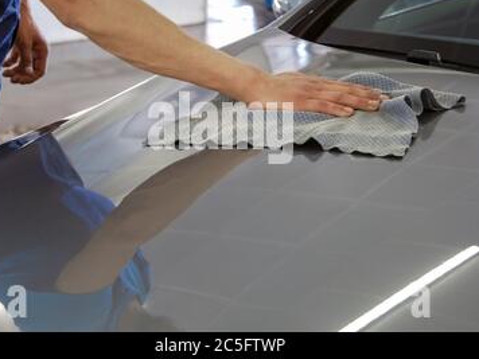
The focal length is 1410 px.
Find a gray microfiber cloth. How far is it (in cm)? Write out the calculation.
Location: (349, 129)
Opposite edges: (163, 137), (464, 100)
Size in pixels = sqrt((464 - 163)**2 + (137 - 100)**2) = 303 px
Actual size ~ 39.0 cm
Distance = focal length * actual size / size in pixels = 1410 * 39.0 / 303 = 181.5 cm
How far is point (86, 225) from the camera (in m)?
1.656
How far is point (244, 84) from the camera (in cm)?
188.2
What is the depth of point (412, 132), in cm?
179.7
